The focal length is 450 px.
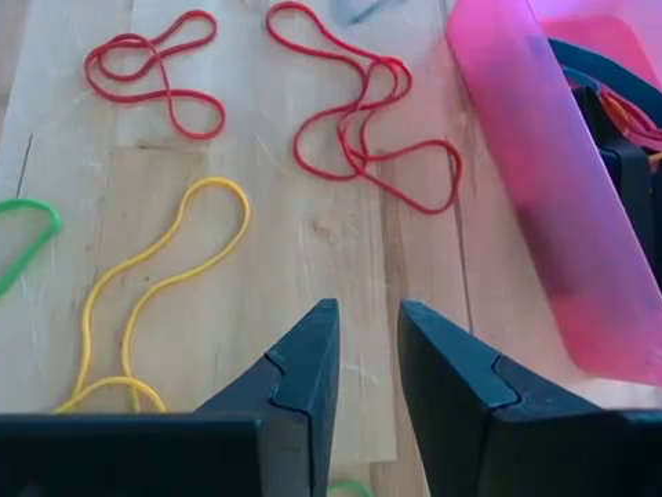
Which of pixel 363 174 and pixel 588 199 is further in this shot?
pixel 363 174

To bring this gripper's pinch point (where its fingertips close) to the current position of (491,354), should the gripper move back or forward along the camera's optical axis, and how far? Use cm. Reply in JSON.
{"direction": "back", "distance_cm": 3.2}

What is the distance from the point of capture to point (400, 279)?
22.5 cm

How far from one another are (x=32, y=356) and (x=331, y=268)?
5.08 inches

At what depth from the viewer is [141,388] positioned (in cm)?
18.0

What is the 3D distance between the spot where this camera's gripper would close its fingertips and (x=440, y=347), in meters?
0.030

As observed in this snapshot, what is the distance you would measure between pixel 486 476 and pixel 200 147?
0.647 feet

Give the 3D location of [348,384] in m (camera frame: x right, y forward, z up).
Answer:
(0.008, 0.203, -0.061)

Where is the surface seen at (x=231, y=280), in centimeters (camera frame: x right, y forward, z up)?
(-4.5, 20.4, -1.5)

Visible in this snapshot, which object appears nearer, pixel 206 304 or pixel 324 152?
pixel 206 304

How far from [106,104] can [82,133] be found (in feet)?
0.062

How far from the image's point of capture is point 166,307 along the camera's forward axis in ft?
0.636

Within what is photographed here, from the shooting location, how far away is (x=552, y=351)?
0.234 metres

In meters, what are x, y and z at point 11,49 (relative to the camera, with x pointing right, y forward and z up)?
(-0.151, 0.212, 0.094)

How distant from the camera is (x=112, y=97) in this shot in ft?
0.707

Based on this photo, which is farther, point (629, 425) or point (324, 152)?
point (324, 152)

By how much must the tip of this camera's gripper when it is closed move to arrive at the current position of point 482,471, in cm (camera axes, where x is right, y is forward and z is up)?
(1.0, -4.5, -1.4)

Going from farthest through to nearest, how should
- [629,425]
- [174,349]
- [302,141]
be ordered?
[302,141], [174,349], [629,425]

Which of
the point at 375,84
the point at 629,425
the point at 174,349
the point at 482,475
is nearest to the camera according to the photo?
the point at 629,425

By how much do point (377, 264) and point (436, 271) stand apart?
3.2 cm

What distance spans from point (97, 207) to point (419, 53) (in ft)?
0.668

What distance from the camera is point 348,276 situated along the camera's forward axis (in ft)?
0.718

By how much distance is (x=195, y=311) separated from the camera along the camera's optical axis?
0.196 metres

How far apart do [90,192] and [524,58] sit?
8.54 inches

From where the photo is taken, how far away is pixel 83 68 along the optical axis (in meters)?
0.218

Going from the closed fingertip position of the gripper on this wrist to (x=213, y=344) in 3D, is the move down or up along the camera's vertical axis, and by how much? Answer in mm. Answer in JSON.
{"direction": "down", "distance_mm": 23}

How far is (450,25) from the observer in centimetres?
27.7
